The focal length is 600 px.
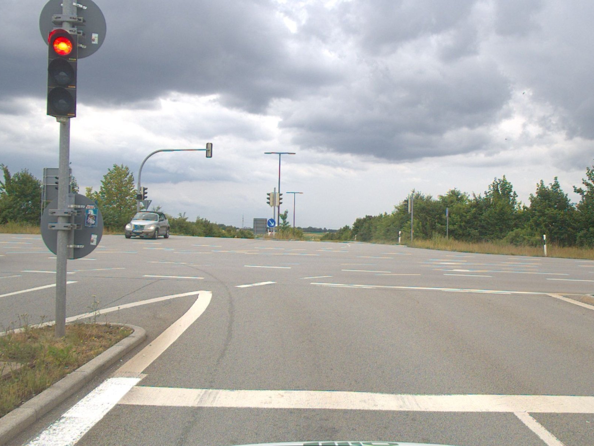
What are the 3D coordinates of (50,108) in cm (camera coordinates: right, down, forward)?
(-268, -119, 662)

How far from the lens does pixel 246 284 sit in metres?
13.3

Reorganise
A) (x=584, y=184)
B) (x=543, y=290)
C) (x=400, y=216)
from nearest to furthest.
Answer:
(x=543, y=290)
(x=584, y=184)
(x=400, y=216)

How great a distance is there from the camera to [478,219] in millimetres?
46791

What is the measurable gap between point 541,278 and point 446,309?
24.9 feet

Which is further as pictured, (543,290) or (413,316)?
(543,290)

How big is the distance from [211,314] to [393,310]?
126 inches

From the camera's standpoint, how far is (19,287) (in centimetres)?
1204

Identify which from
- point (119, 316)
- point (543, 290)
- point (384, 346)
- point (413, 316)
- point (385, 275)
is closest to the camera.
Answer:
point (384, 346)

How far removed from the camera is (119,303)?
10.2 metres

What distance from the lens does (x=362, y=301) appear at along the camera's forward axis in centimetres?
1127

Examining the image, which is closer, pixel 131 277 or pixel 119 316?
pixel 119 316

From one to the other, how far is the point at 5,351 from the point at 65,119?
2.46 m

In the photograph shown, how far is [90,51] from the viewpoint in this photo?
7.32 m

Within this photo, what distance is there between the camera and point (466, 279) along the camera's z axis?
53.0ft

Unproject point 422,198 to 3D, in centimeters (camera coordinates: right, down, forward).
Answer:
(1263, -234, 5988)

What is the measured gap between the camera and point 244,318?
9.05 metres

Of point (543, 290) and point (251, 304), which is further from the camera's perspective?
point (543, 290)

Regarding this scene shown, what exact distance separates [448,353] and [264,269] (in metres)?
10.4

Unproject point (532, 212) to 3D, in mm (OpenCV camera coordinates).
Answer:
(17898, -802, 45002)

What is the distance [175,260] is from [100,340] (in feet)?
40.3

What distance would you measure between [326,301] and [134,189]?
4179 centimetres

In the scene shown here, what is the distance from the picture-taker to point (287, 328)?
837 cm
